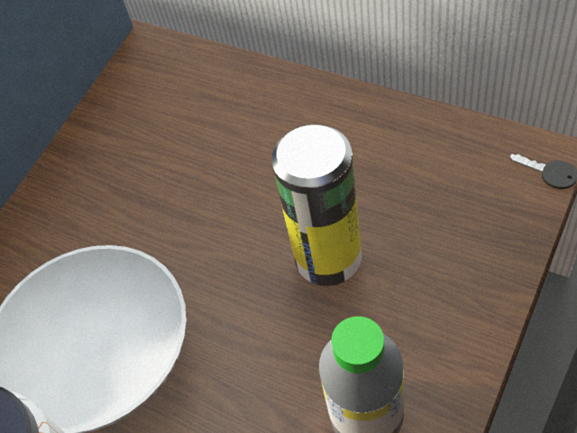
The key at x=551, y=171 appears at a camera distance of 24.2 inches.
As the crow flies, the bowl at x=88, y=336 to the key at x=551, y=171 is 15.5 inches.
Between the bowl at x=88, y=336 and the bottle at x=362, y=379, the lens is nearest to the bottle.
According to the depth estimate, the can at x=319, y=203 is 19.4 inches from the camera.
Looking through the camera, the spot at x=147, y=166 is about 26.8 inches away.
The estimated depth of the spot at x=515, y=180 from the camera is 24.4 inches.
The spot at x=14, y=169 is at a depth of 26.7 inches.
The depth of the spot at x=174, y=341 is 21.7 inches.
